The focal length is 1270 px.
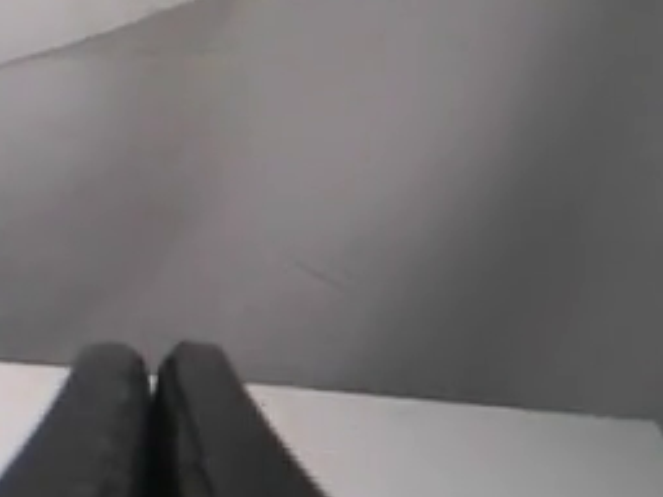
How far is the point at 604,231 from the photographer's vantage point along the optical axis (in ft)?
3.237

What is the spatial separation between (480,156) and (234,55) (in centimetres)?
19.4

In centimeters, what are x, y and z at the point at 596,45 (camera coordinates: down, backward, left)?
(-14.3, -92.4, -18.3)

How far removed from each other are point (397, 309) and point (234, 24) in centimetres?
25.5

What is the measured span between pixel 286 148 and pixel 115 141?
0.125m

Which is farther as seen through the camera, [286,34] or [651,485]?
[286,34]

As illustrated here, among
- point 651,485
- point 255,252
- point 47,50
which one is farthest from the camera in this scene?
point 255,252

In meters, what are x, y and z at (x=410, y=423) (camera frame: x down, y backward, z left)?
(0.099, -0.758, -0.044)

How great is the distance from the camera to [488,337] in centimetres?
101.1

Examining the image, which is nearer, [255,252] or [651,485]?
[651,485]

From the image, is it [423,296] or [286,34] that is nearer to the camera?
[286,34]

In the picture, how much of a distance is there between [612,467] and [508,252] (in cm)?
26.5

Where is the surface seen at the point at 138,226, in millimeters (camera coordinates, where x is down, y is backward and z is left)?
(-16, -950, 144)

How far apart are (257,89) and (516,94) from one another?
0.600 ft

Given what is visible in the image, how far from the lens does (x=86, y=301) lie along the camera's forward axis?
0.968m

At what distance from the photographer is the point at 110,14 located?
0.873 metres

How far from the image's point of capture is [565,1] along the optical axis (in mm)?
907

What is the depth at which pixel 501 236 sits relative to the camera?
0.978 meters

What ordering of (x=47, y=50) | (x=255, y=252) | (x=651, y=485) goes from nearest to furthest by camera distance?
1. (x=651, y=485)
2. (x=47, y=50)
3. (x=255, y=252)

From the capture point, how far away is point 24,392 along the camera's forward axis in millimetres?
710

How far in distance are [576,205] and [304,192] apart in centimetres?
19.8

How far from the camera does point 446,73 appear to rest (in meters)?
0.920

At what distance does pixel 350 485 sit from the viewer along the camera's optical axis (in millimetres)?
682
